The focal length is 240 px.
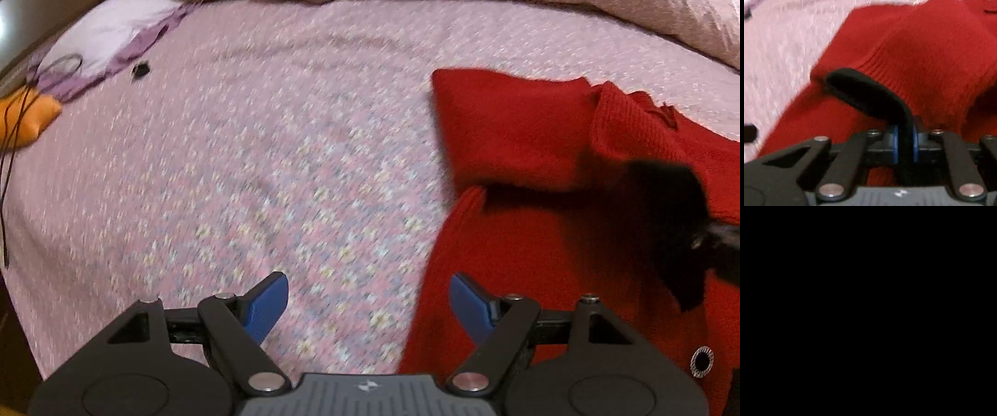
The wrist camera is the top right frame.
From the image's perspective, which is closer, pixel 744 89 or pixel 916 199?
pixel 916 199

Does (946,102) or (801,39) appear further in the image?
(801,39)

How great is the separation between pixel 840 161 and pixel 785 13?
53.6 centimetres

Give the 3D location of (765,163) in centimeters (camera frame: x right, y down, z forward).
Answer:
(-3.6, 2.2, 7.5)

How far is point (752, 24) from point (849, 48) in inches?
16.98

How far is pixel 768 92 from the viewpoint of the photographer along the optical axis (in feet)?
1.060

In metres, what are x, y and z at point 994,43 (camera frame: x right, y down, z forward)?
(0.087, -0.040, 0.149)

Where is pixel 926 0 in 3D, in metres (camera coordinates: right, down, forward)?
(0.088, -0.165, 0.354)

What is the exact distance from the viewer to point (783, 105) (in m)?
0.292

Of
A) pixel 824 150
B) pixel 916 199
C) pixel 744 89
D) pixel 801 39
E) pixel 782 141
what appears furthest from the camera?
pixel 801 39

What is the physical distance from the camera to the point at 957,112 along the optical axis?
13.6 cm

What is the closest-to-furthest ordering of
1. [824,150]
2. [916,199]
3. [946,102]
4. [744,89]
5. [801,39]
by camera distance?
[916,199], [824,150], [946,102], [744,89], [801,39]

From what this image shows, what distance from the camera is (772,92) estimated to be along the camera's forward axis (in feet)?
1.053

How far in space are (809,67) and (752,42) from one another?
0.240 metres

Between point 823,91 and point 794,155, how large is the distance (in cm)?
17.8

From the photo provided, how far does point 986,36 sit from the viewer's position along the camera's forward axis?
0.518 ft

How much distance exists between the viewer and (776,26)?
482 mm

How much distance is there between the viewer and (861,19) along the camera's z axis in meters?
0.303

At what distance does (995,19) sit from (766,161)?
27.5 cm

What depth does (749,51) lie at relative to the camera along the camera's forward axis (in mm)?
442

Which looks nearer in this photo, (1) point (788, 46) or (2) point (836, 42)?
(2) point (836, 42)

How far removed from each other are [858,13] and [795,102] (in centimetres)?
15.3

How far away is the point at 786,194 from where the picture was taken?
0.059m
